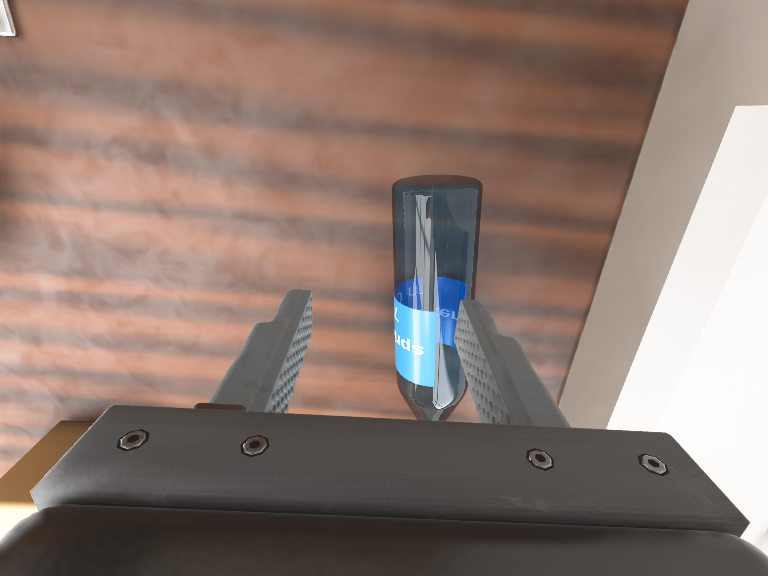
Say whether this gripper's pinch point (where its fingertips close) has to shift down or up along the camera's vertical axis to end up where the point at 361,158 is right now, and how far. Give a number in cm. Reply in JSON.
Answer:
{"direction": "up", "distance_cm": 11.4}

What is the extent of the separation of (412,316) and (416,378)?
58mm

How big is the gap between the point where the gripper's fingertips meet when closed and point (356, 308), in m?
0.20

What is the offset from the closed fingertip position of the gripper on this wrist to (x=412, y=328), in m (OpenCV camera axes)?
(0.022, 0.020, 0.138)

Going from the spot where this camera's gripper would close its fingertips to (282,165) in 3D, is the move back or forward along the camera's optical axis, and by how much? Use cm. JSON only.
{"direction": "forward", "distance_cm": 14.3}

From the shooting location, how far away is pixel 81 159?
304 mm

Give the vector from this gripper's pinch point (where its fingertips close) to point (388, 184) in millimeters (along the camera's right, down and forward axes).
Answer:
(3, -96, 150)

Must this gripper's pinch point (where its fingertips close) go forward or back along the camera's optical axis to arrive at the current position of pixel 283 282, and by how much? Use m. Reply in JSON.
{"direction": "forward", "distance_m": 0.186}

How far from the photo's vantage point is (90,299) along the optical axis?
13.99 inches

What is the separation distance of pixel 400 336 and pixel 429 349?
0.03 m

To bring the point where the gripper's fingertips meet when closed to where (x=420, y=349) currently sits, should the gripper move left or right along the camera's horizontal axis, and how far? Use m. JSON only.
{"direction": "right", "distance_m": 0.028}

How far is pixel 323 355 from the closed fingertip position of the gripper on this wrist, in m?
0.23

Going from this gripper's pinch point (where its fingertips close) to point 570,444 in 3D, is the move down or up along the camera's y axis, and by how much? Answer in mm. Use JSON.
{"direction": "down", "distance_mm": 18}

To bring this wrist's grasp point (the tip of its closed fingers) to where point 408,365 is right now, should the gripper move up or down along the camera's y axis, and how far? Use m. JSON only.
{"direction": "down", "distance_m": 0.053}

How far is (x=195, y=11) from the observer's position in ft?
0.87

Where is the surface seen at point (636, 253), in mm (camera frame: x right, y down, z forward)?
(445, -61, 678)

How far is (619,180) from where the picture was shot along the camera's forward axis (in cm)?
31.3

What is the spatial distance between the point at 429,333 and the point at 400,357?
43 millimetres

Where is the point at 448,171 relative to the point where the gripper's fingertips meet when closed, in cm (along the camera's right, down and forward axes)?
(5.1, -10.5, 14.6)

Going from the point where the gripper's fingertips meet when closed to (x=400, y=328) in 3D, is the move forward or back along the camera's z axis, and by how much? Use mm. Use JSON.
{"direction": "forward", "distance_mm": 150}
